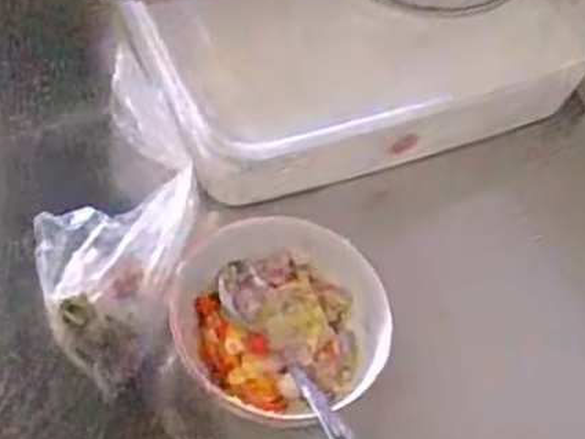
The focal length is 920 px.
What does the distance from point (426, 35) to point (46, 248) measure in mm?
333

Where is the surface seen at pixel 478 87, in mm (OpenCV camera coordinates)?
(135, -97, 693)

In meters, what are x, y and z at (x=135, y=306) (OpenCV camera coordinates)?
(-0.104, 0.058, 0.607)

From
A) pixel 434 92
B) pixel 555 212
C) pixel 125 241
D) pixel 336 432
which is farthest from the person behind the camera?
pixel 555 212

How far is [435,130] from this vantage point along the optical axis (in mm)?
712

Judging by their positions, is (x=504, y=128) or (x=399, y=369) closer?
(x=504, y=128)

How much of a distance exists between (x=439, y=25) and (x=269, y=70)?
148 mm

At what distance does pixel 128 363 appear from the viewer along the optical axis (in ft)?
2.051

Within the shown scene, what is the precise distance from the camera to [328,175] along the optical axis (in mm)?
712

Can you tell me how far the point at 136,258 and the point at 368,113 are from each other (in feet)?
0.647

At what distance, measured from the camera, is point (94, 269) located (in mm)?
613

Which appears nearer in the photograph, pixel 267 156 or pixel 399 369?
pixel 267 156

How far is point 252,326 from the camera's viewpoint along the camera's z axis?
0.624 metres

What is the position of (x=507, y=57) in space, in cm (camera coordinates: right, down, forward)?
(16.0, -12.2, 71.2)

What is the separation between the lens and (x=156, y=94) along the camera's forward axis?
0.693 metres

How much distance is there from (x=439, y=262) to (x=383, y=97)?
0.932 ft

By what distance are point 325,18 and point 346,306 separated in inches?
8.90

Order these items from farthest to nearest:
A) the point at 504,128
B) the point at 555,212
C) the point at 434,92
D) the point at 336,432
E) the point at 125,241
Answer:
1. the point at 555,212
2. the point at 504,128
3. the point at 434,92
4. the point at 125,241
5. the point at 336,432

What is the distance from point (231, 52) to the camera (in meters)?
0.682

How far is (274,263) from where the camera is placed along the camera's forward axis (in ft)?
2.112

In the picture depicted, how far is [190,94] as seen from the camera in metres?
0.644

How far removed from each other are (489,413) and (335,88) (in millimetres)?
411

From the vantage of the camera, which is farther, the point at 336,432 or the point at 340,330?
the point at 340,330
